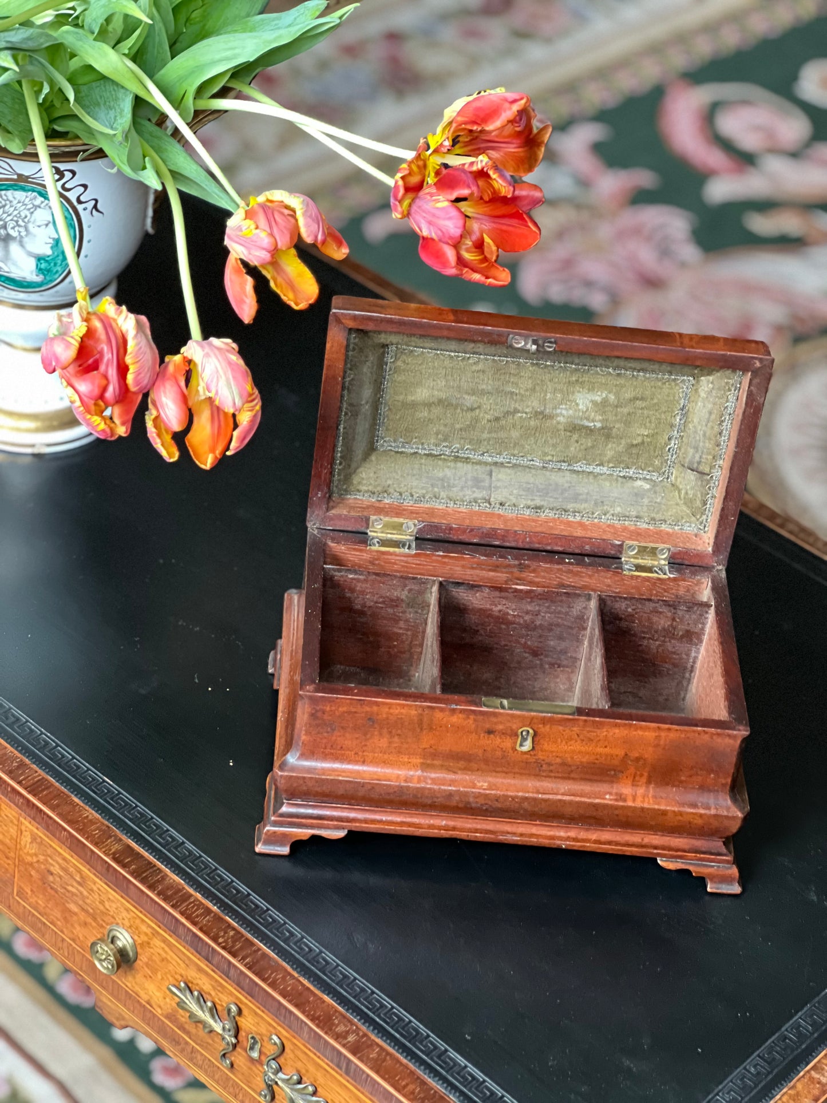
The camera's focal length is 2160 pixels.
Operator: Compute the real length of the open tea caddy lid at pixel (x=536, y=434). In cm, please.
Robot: Roughly 22.8 cm.
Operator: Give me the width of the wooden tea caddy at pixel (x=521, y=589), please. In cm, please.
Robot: Roughly 27.4 cm.
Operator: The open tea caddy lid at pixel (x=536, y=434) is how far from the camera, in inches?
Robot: Roughly 45.6 in.
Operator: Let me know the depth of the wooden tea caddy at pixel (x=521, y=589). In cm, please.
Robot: Roughly 114.5 cm.
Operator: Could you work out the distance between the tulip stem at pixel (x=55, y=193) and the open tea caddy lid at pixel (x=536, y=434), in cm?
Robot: Roughly 29.1 cm.
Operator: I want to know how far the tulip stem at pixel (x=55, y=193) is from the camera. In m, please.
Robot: Roughly 1.024 m.
